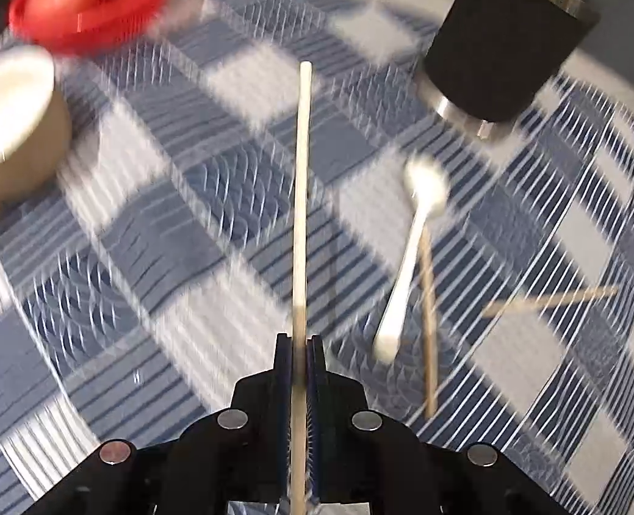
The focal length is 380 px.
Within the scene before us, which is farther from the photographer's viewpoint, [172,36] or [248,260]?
[172,36]

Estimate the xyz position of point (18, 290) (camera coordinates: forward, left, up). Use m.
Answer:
(0.188, 0.194, -0.022)

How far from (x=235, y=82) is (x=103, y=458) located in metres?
0.282

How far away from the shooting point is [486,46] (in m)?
0.231

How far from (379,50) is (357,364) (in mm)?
285

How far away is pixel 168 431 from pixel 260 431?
145 mm

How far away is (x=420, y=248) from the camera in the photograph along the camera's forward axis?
0.838 feet

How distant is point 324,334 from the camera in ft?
0.731

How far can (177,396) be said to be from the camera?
0.633 ft

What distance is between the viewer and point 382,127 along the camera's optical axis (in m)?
0.286

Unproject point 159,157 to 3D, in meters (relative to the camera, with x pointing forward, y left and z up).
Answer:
(0.237, 0.108, 0.069)

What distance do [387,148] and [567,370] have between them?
235 millimetres

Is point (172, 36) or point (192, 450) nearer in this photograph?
point (192, 450)

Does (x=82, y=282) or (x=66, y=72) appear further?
(x=66, y=72)

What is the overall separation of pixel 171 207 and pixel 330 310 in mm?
120

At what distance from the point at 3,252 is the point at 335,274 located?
9.06 inches

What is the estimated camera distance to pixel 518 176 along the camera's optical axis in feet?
0.995

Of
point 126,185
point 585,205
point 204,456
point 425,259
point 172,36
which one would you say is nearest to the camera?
point 204,456

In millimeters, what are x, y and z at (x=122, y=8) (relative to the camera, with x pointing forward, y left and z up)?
(219, 150, 197)

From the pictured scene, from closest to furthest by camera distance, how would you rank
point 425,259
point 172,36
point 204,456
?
1. point 204,456
2. point 425,259
3. point 172,36

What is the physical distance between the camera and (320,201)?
0.251 m

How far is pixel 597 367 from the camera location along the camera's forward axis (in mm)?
257

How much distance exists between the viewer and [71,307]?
194 millimetres
